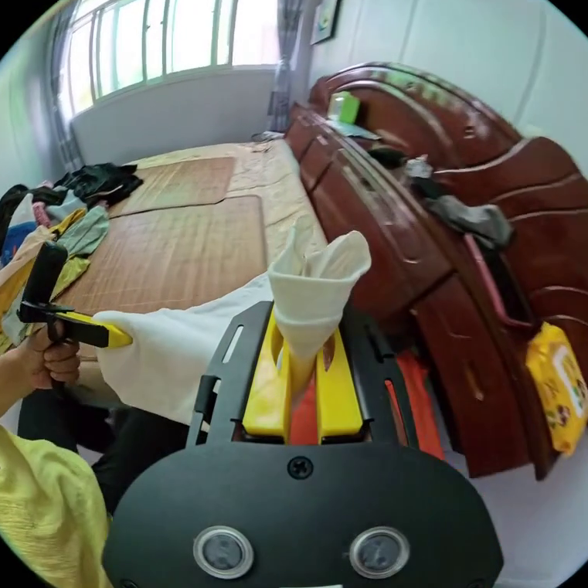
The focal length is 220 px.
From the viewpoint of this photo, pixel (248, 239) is 63.0 centimeters away.
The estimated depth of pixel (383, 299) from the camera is 39.6 centimeters.
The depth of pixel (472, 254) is 23.8 centimeters.
